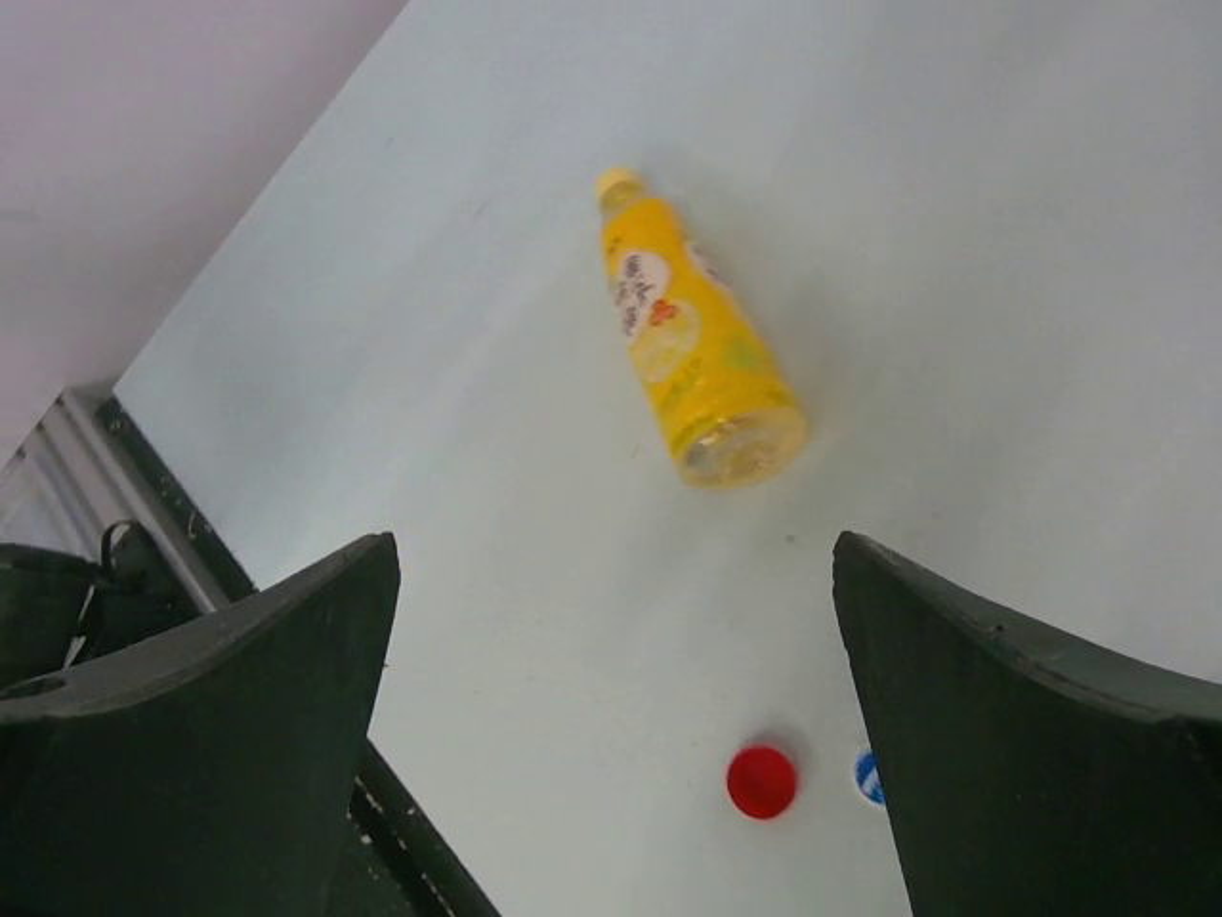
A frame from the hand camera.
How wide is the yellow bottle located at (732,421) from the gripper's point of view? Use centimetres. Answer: about 5.9 centimetres
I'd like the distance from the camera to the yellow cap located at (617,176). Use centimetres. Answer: about 46.4 centimetres
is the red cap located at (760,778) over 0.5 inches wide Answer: yes
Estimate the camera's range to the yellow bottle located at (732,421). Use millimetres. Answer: about 347 millimetres
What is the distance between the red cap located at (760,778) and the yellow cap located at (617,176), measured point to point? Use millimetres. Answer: about 352 millimetres
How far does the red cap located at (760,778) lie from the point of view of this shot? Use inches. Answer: about 13.7 inches
